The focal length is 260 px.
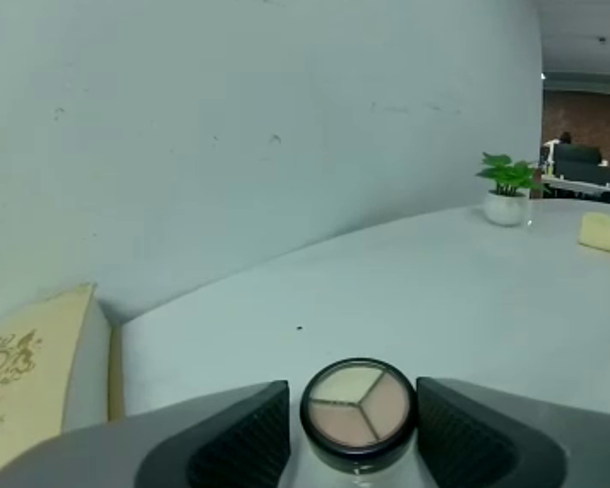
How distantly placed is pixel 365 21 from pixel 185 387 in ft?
1.429

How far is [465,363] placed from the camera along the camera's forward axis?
0.114 m

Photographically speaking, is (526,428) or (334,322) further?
(334,322)

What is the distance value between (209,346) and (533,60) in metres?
1.835

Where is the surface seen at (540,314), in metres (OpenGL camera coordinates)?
(0.163, -0.049, -0.131)

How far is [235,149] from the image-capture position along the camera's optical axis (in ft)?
0.786

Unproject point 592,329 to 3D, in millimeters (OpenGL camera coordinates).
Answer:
(188, -56, -102)

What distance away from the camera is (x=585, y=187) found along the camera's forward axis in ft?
6.337

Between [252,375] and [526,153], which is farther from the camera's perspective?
[526,153]

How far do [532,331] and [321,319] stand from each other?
0.144 metres

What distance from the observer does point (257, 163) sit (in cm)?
25.5

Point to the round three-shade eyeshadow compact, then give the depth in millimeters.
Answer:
(358, 406), 89 millimeters

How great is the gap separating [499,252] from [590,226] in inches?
7.14

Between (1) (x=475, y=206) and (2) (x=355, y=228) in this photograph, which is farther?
(1) (x=475, y=206)

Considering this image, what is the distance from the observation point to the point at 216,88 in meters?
0.215

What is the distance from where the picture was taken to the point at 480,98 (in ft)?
1.759

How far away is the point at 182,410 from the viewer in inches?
2.71

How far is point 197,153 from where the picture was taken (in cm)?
22.1
